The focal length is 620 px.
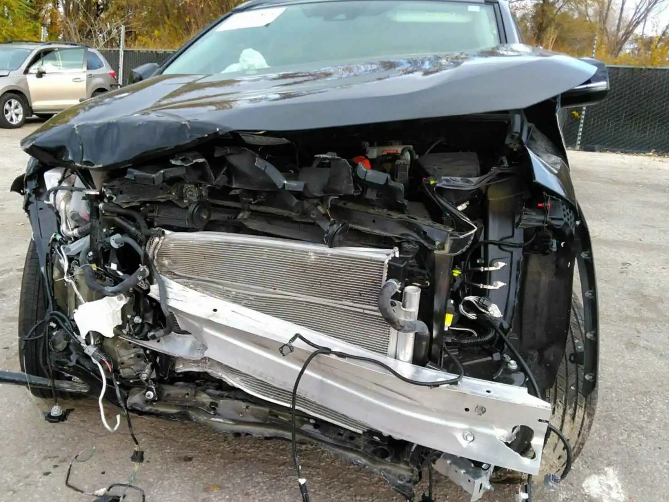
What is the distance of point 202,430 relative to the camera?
2.55 metres

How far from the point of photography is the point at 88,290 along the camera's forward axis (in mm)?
2155

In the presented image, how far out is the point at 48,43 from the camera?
40.4 ft

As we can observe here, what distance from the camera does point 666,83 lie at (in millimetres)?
12956

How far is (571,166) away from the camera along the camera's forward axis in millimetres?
10884

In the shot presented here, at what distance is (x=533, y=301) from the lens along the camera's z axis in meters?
2.00

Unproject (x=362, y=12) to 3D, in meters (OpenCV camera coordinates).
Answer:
(0.15, -1.28, 3.40)

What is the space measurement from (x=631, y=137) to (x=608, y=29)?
1452 cm

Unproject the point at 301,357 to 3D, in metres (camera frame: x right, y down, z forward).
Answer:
(-0.10, 0.32, 1.87)

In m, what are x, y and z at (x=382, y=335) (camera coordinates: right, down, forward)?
(0.15, 0.26, 1.85)

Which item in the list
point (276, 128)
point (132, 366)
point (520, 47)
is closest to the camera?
point (276, 128)

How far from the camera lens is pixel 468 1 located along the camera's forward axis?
11.5 feet

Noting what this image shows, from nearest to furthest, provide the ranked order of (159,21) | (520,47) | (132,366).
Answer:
1. (132,366)
2. (520,47)
3. (159,21)

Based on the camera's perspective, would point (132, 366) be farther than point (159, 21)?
No

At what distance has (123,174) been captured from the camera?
206 centimetres

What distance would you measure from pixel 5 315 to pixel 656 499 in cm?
342

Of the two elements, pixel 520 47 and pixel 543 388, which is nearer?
pixel 543 388

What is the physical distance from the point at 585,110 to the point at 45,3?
1764 cm

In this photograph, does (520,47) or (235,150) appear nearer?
(235,150)

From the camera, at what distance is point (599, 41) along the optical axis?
21315 millimetres

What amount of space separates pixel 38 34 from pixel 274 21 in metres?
19.8

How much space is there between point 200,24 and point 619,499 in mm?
18632

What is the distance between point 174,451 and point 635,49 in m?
27.2
